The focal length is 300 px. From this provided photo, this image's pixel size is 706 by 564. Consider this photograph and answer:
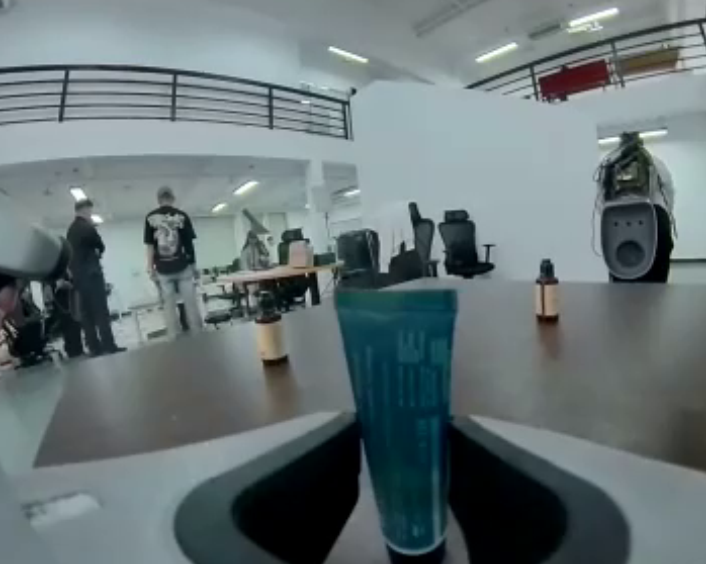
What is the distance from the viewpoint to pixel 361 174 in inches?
203.01

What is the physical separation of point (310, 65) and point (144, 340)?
6.242 meters

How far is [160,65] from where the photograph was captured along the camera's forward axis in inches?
140.48

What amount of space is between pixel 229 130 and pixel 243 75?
117.5 centimetres

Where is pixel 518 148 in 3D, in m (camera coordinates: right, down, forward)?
(1.945, -1.614, 3.114)

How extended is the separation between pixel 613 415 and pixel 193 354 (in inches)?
18.07

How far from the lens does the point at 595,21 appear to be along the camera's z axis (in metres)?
4.224

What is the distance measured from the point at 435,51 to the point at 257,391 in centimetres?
935.7

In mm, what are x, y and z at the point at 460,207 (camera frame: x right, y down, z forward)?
(1421, -1009, 3844)

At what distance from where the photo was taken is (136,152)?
340.2cm

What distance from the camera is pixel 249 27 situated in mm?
4245

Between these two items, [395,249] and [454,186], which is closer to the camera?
[395,249]

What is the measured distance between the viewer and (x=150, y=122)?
3453 millimetres

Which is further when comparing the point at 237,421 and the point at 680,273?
the point at 680,273

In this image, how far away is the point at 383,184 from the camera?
479.8 cm

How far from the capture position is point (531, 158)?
9.962 ft

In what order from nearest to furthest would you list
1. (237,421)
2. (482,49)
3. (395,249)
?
(237,421), (395,249), (482,49)

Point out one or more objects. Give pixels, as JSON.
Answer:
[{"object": "teal tube", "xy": [397, 401]}]
